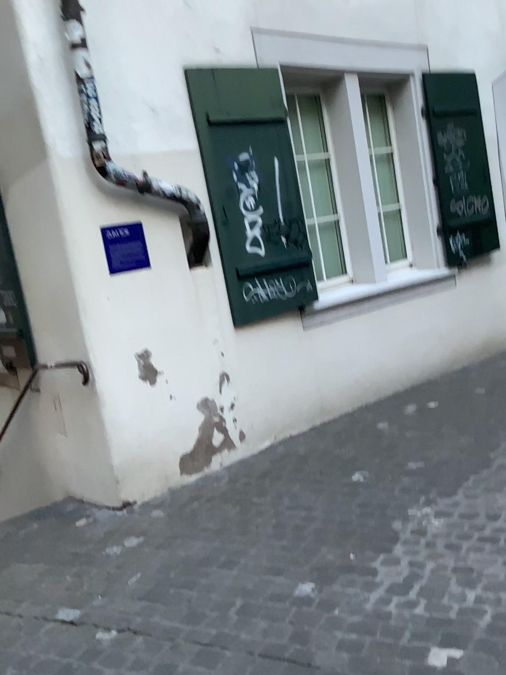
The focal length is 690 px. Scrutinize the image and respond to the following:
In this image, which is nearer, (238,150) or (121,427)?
(121,427)

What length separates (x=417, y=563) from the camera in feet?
9.23

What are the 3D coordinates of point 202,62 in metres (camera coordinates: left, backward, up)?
(0.32, -4.41, 1.77)

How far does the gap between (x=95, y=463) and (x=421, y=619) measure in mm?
2454

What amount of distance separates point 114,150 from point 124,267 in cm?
68

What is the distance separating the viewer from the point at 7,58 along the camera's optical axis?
12.7 feet

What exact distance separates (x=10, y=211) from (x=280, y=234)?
1.77 meters

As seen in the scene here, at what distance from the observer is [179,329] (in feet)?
14.0

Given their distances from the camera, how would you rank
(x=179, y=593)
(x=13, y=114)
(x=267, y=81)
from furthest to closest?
(x=267, y=81), (x=13, y=114), (x=179, y=593)

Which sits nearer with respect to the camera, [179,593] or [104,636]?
[104,636]

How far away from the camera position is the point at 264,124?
15.5ft

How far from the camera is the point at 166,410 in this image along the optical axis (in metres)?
4.20

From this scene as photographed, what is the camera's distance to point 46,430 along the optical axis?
447cm

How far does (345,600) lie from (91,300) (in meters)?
2.15

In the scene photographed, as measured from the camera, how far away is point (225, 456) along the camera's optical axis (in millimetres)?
4504

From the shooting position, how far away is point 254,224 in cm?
464

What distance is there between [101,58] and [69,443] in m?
2.32

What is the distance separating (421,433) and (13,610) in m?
2.56

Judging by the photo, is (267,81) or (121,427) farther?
(267,81)

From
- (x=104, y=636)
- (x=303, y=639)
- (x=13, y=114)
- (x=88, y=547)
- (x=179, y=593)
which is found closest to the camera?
(x=303, y=639)

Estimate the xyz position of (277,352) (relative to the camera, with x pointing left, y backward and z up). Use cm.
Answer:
(-17, -480, -10)

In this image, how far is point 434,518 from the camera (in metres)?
3.21

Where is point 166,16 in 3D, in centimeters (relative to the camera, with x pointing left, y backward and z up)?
(53, -422, 198)
